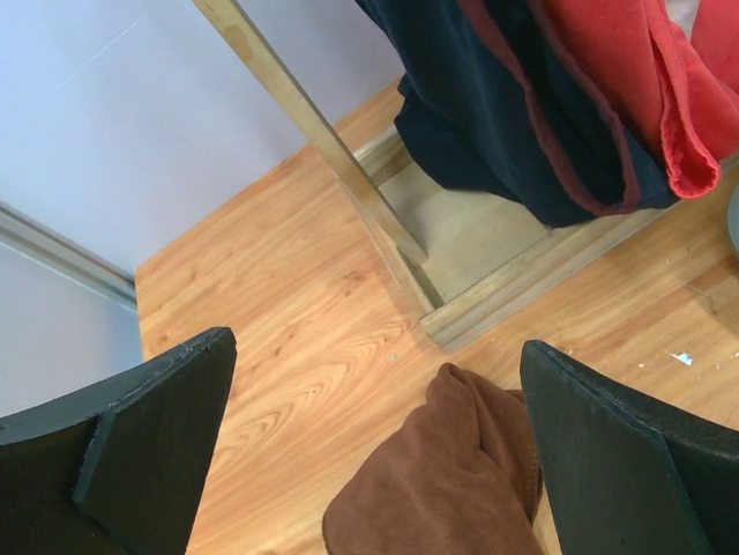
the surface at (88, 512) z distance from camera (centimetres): 7.7
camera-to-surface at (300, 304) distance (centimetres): 54.5
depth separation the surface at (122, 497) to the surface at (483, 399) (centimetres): 28.3
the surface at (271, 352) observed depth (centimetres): 53.3
